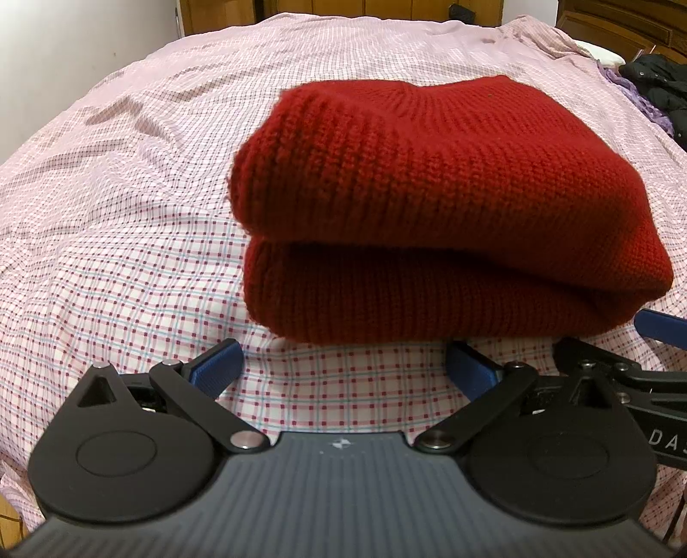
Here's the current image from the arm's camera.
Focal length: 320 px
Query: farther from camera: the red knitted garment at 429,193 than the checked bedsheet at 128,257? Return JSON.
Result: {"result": false}
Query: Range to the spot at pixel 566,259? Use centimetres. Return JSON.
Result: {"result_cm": 11.2}
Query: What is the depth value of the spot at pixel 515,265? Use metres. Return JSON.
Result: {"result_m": 0.120}
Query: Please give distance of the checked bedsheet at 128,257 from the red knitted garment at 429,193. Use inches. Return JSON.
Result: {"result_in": 7.1}
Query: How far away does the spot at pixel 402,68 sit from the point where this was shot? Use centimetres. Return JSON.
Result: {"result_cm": 43.0}
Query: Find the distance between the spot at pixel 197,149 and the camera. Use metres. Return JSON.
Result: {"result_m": 0.285}
